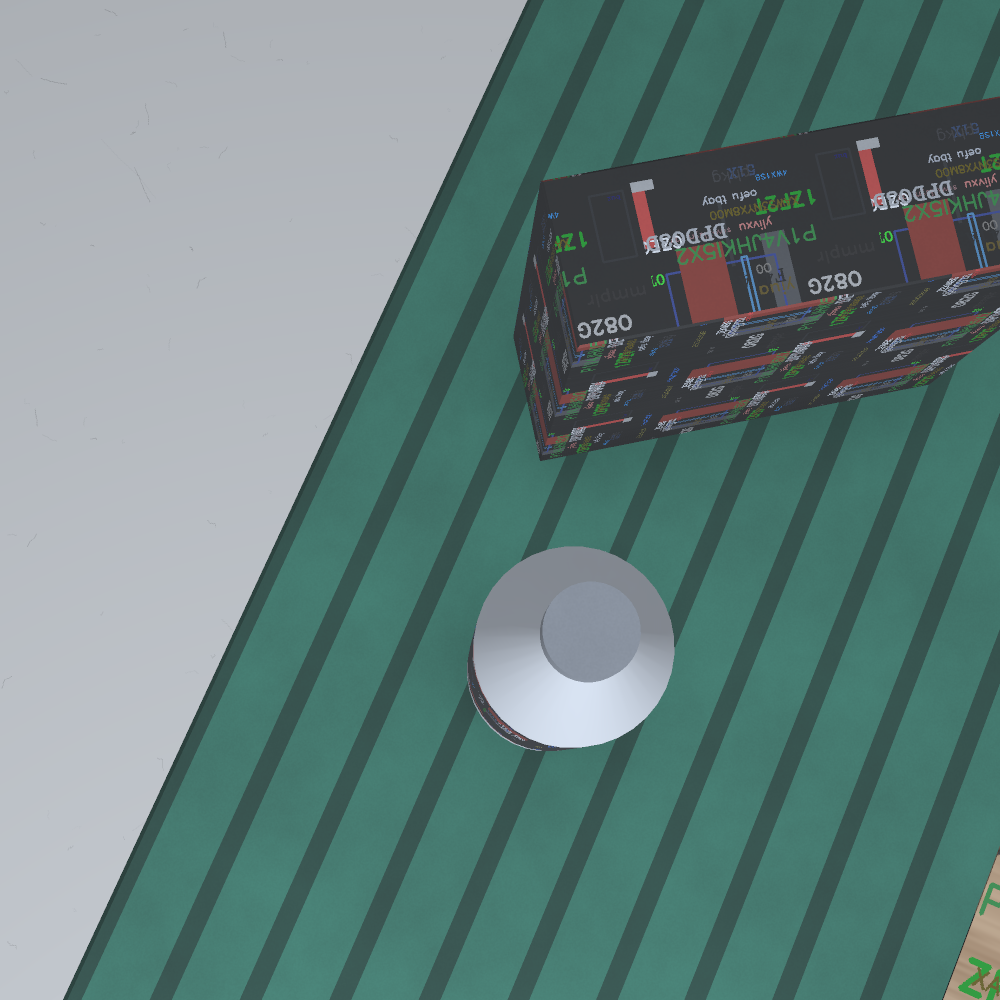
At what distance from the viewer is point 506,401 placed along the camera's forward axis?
0.705 metres

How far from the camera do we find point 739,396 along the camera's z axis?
648mm

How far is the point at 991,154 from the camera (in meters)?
0.528

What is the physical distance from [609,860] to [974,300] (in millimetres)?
276

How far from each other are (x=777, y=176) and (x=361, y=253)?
864 mm

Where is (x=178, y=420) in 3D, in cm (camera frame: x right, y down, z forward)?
(-26.6, -6.6, 132.6)

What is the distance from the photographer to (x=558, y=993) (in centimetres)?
66.5

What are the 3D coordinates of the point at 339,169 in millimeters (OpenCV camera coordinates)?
(-137, -282, 1367)

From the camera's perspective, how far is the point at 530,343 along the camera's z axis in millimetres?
646

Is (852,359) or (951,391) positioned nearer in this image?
(852,359)

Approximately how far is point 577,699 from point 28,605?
0.879 meters

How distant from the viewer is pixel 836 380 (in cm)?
65.8

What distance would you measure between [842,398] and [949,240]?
18.5 cm

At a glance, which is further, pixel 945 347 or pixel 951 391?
pixel 951 391

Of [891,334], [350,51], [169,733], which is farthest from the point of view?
[350,51]

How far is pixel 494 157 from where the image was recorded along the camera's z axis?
0.724 meters

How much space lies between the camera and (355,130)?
1373 mm

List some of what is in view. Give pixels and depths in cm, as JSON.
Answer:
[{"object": "bottle", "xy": [569, 650], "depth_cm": 48.6}]
